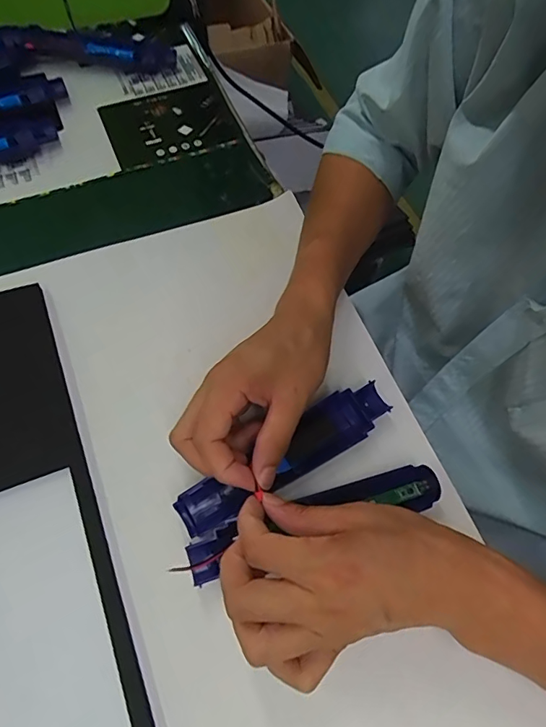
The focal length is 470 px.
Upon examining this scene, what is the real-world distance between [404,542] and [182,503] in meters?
0.150

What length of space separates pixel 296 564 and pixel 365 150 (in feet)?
1.088

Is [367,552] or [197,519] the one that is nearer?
[367,552]

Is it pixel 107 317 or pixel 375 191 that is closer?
pixel 375 191

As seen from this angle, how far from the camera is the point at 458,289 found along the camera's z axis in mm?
366

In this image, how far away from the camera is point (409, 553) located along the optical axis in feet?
0.807

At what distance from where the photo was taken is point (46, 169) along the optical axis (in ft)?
1.568

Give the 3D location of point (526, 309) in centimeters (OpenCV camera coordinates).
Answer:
(16.7, -3.6, 31.1)

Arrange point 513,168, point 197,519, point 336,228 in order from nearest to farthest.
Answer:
1. point 513,168
2. point 197,519
3. point 336,228

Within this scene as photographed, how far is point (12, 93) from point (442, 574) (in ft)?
1.955

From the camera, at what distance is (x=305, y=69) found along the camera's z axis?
1343mm

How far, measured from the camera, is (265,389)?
0.300 meters

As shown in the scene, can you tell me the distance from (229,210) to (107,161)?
0.142m

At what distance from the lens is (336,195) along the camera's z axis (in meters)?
0.394

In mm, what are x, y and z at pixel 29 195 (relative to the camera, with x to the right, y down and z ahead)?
(-241, -166, 465)

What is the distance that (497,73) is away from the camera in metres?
0.257

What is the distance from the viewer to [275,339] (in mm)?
309

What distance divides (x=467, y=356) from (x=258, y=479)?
7.74 inches

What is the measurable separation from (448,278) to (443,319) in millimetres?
43

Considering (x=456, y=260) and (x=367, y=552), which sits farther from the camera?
(x=456, y=260)

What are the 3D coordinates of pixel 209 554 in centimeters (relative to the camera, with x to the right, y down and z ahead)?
(-4.1, 12.3, 30.4)

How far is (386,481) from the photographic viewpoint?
1.095 feet

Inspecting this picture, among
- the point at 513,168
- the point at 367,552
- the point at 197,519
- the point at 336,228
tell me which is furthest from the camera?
the point at 336,228
